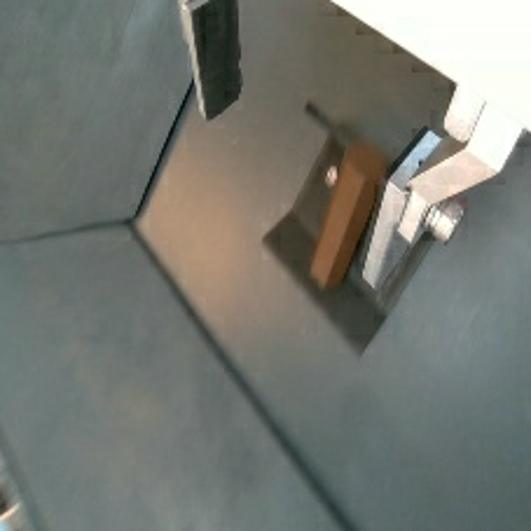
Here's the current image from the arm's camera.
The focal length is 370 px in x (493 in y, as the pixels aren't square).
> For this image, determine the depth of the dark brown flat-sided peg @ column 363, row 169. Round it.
About 10 inches from the camera.
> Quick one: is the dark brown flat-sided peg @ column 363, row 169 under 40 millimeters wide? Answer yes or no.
yes
